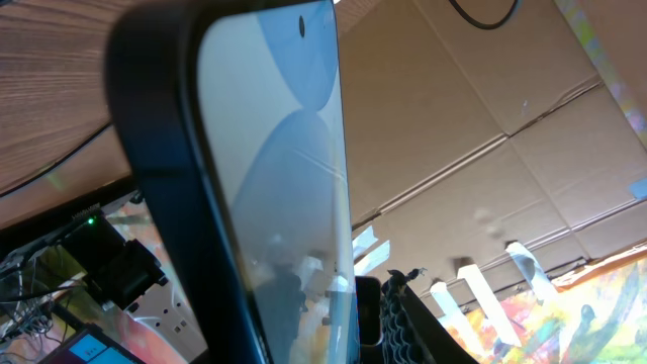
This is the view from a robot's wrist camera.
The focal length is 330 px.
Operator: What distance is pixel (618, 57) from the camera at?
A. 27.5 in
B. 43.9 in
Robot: A.
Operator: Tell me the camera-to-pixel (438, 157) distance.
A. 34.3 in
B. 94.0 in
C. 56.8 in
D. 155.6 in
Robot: A.
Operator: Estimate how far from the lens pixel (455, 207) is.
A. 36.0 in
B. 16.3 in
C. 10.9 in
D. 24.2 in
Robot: A.
